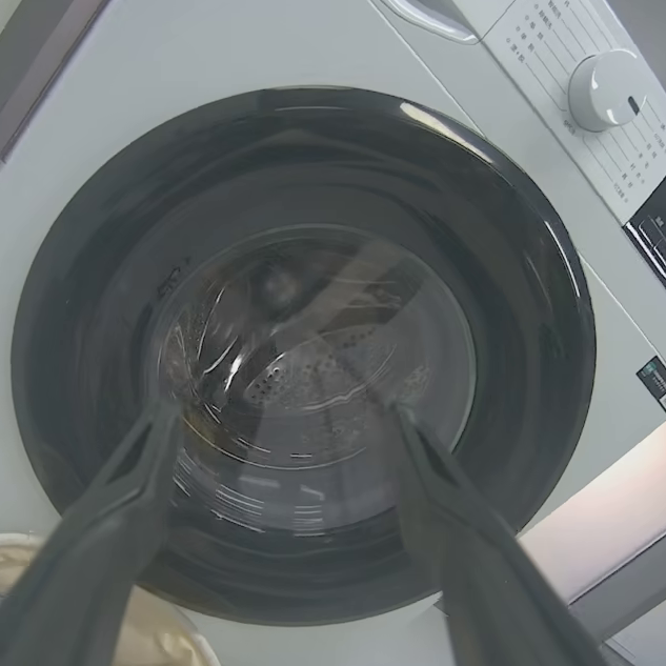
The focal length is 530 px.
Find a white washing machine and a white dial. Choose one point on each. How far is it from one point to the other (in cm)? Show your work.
White washing machine: at (352, 202), depth ≈ 38.9 cm
White dial: at (609, 81), depth ≈ 36.9 cm
Difference across the image ≈ 20.3 cm
Depth difference = 38.9 - 36.9 = 2.0 cm
Straight-line distance = √(difference across the image² + depth difference²) = √(20.3² + 2.0²) = 20.4 cm
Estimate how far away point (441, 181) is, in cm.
36.8
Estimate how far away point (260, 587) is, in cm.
51.2
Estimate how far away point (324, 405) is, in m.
0.529
